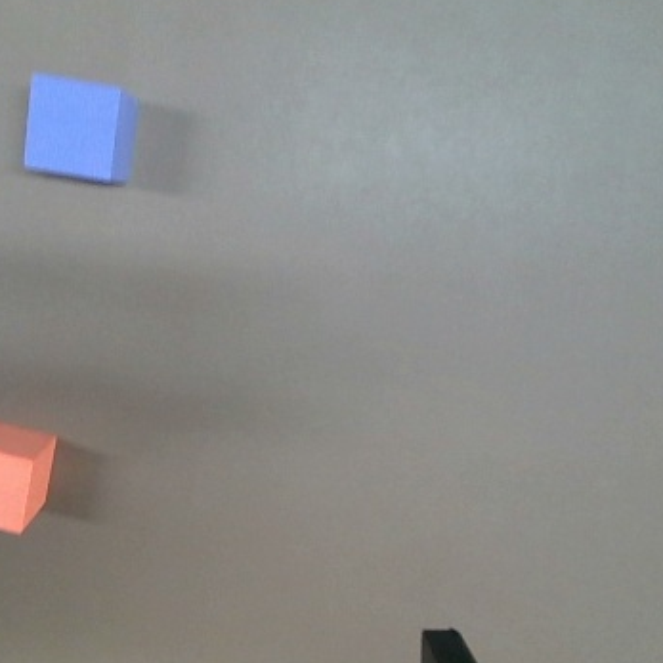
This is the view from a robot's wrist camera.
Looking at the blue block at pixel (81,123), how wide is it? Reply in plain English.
The physical width of the blue block at pixel (81,123) comes out to 7.1 centimetres.
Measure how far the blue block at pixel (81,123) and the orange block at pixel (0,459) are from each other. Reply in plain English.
Measured in 3D, the distance from the blue block at pixel (81,123) to the orange block at pixel (0,459) is 24.8 centimetres.
